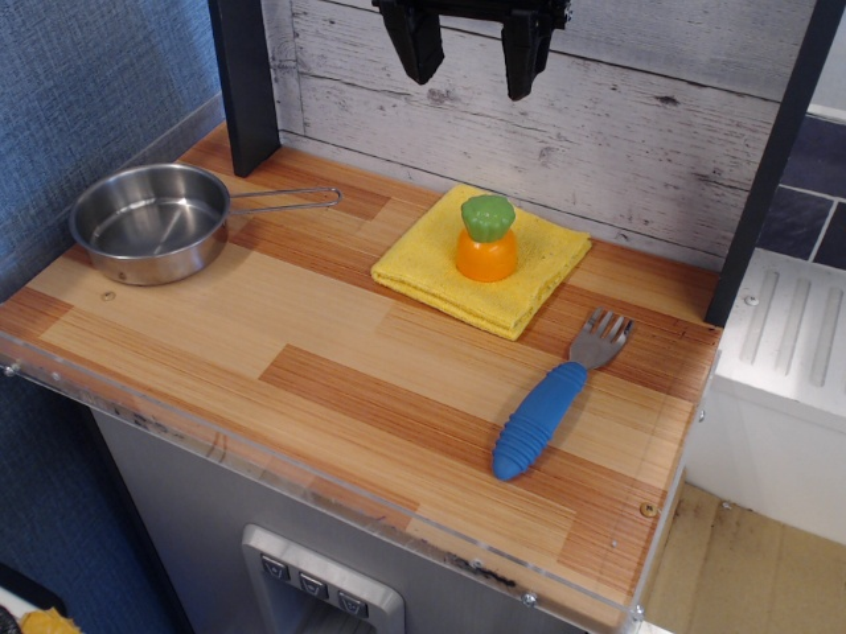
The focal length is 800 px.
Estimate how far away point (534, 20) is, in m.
0.367
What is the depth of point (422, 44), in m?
0.415
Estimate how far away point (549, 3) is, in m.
0.364
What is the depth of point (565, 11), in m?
0.370
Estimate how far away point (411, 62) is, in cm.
41.6
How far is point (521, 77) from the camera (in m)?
0.391
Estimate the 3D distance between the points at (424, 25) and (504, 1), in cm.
5.2
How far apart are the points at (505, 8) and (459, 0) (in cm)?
2.4
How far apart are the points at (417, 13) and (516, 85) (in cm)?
6.1
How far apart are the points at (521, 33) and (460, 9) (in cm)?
3.6
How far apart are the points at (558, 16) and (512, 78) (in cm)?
4.0
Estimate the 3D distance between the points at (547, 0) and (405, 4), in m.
0.070
